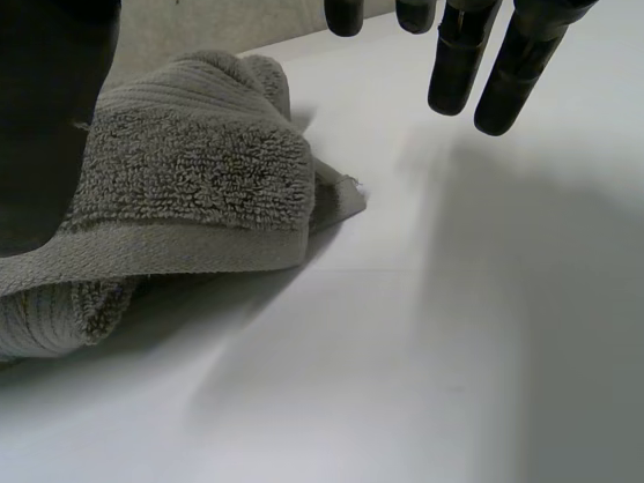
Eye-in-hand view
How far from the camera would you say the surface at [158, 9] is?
73.5cm
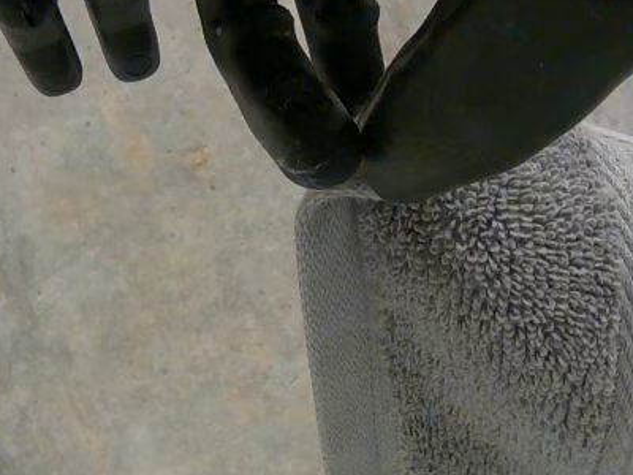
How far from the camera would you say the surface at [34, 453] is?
61.4cm
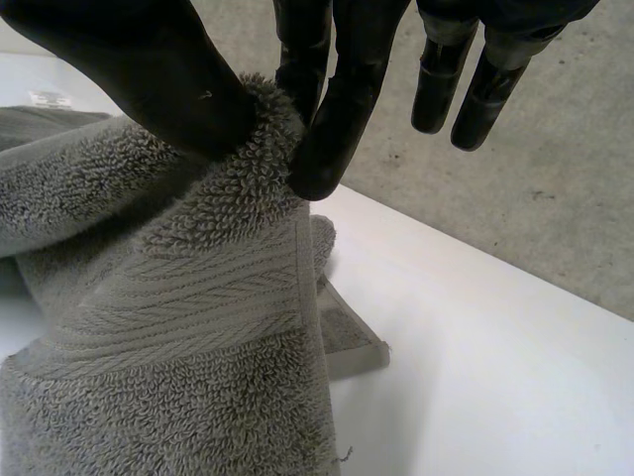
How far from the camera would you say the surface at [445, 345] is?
36.9cm
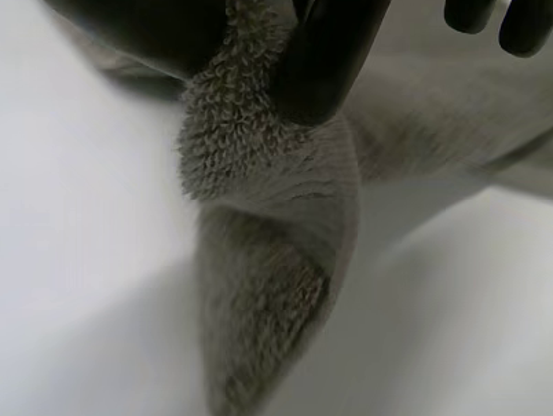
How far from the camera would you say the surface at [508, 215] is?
32.4cm
